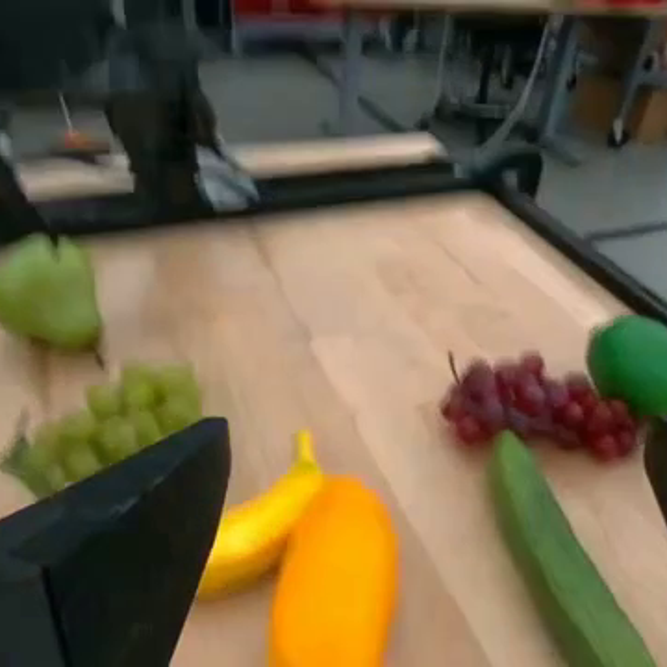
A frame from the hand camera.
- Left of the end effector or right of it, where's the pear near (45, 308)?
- Left, as far as I can tell.
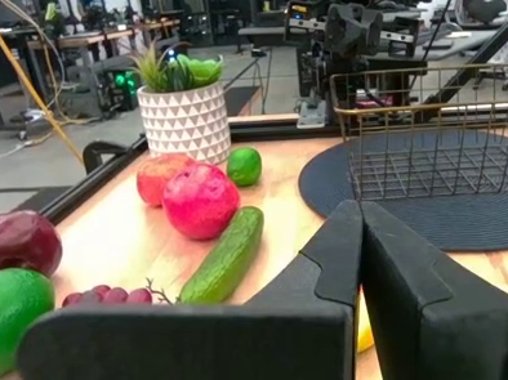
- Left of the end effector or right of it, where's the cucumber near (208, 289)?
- Left, as far as I can tell.
